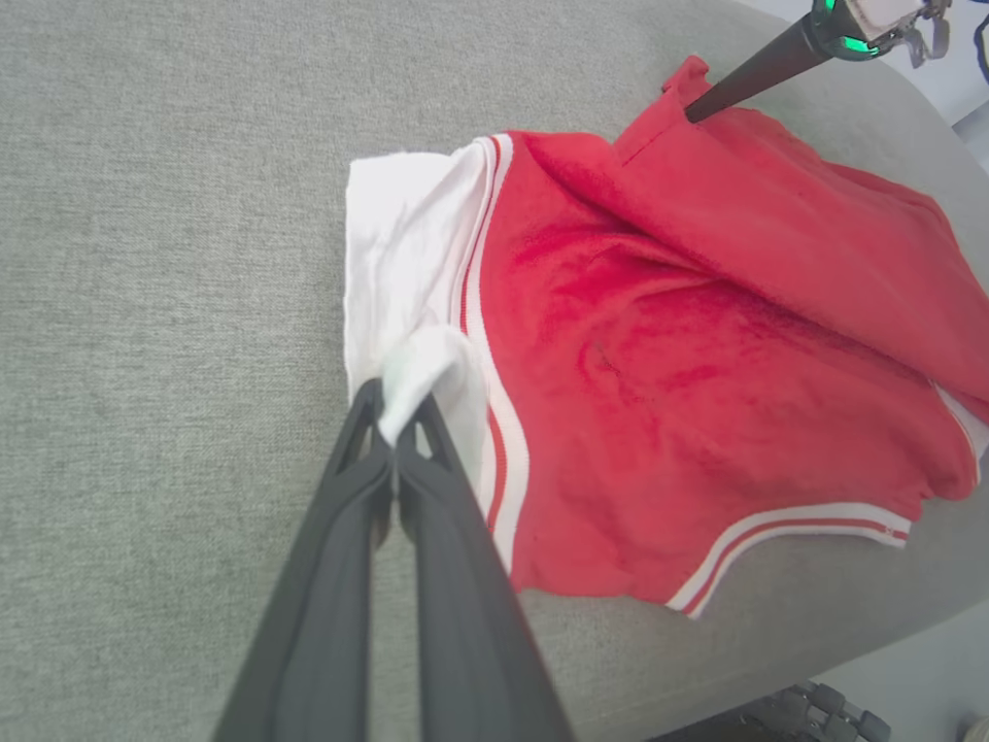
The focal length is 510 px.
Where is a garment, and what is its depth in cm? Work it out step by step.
Pixel: (763, 372)
Edge pixels: (626, 131), (765, 539)
Size in the image = √((765 − 626)² + (539 − 131)²) = 431 px
Real size ≈ 20.6 cm
Distance = focal length × real size ÷ size in the image = 510 × 20.6 ÷ 431 = 24.4 cm
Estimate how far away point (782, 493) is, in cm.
21.4
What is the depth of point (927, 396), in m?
0.255
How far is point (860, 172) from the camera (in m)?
0.322
